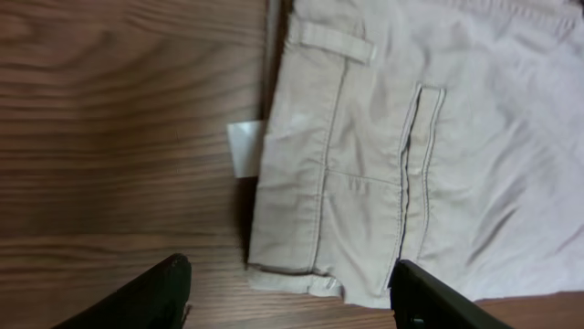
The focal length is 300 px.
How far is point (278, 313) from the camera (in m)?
0.224
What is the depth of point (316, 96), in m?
0.172
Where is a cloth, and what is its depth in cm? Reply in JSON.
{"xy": [422, 169], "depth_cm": 19.6}
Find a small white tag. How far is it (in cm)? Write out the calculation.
Position in the image: (246, 132)
Edge pixels: (245, 121), (250, 176)
Size in pixels = sqrt((250 - 245)**2 + (176 - 121)**2) = 55 px
Physical size ~ 3.7 cm
Depth = focal length * physical size / size in pixels = 300 * 3.7 / 55 = 20.2 cm
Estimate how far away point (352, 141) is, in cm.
18.2
